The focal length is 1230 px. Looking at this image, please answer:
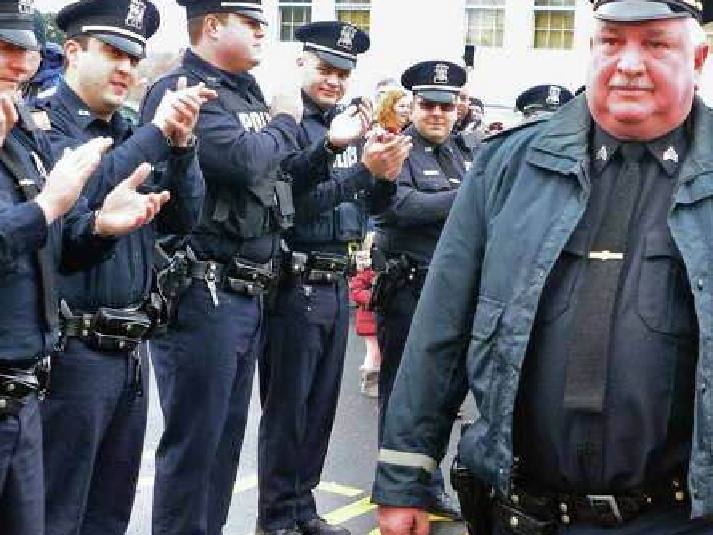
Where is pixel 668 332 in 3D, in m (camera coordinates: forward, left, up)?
(2.76, -0.71, -0.15)

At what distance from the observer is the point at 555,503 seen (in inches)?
112

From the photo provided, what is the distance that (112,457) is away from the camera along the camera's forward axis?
4467mm

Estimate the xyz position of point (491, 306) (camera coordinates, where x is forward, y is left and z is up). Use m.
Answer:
(2.93, -0.32, -0.09)

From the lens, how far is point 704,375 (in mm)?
2698

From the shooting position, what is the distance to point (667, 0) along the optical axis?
291 cm

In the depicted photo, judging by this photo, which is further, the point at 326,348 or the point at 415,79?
the point at 415,79

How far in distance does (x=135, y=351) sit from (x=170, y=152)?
694 millimetres

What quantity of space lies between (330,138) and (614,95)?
2.50 m

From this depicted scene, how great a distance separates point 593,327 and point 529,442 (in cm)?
33

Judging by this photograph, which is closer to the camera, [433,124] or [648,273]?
[648,273]

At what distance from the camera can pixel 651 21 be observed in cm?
288

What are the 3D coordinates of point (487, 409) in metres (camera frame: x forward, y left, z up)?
(2.89, -0.31, -0.33)

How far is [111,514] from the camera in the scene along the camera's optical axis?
4.52 meters

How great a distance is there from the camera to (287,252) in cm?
553

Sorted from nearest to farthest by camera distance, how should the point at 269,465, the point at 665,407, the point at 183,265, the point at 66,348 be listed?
1. the point at 665,407
2. the point at 66,348
3. the point at 183,265
4. the point at 269,465

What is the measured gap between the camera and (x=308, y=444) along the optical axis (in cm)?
592

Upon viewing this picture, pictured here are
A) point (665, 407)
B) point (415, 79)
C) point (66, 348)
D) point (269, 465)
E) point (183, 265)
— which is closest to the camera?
point (665, 407)

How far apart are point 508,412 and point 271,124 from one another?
107 inches

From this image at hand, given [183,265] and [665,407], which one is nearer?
[665,407]

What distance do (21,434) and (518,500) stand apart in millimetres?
1481

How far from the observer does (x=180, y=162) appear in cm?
441

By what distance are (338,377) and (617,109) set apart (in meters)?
3.28
